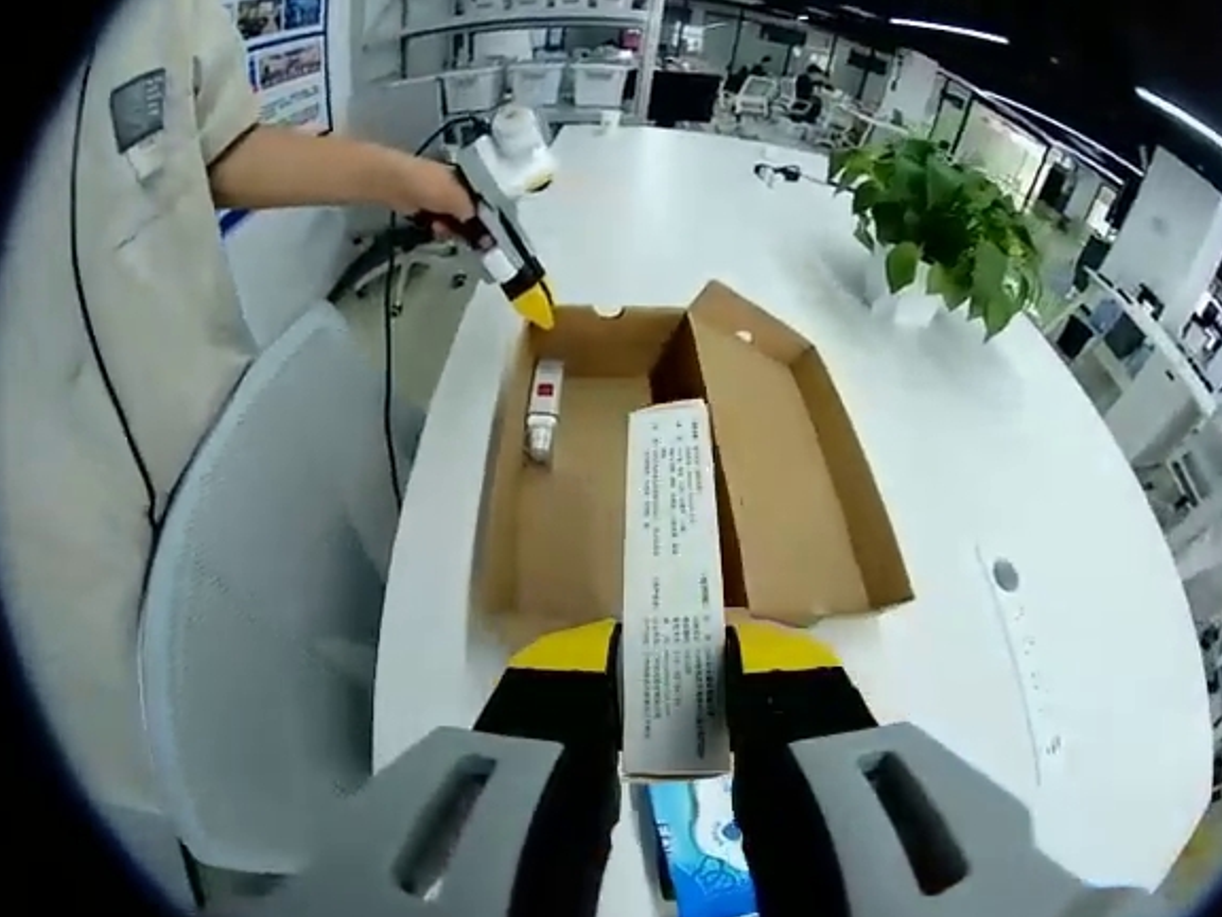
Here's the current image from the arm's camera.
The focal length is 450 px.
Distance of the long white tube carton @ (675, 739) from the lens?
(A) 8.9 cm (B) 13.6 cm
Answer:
(A) 8.9 cm
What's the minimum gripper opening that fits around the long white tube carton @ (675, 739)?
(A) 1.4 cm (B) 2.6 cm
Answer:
(B) 2.6 cm
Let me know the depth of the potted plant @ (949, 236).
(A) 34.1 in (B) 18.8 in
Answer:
(B) 18.8 in
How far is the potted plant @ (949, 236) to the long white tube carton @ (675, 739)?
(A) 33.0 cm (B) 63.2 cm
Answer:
(B) 63.2 cm
